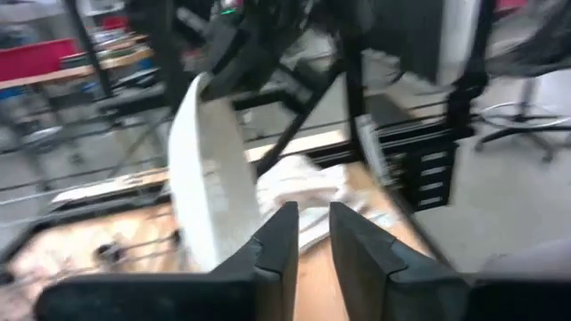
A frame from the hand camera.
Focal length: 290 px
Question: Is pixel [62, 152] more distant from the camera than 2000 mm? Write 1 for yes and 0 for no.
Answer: 1

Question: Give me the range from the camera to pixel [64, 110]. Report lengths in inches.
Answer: Close to 119.8 in.

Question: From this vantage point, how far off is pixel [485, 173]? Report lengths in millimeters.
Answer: I'd say 1809 mm.

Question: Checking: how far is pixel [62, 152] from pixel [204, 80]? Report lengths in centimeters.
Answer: roughly 381.5 cm

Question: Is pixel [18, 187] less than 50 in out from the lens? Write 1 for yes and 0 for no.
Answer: 0

